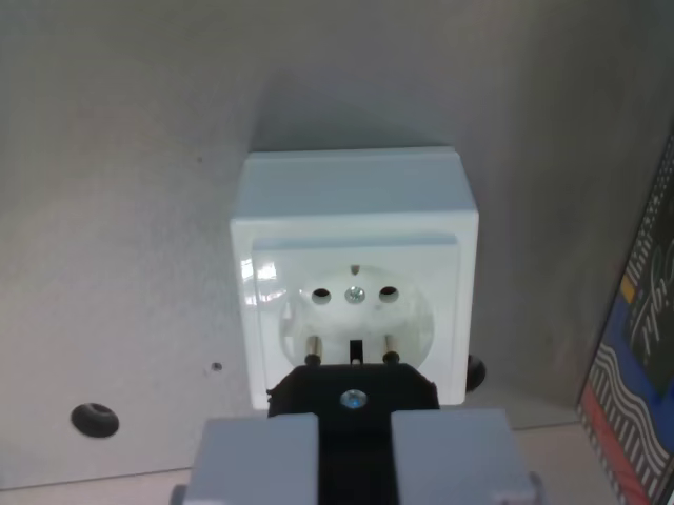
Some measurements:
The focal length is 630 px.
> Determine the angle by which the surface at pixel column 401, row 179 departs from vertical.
0°
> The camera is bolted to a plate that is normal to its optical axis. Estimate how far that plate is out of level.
28°
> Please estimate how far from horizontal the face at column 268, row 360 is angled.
11°
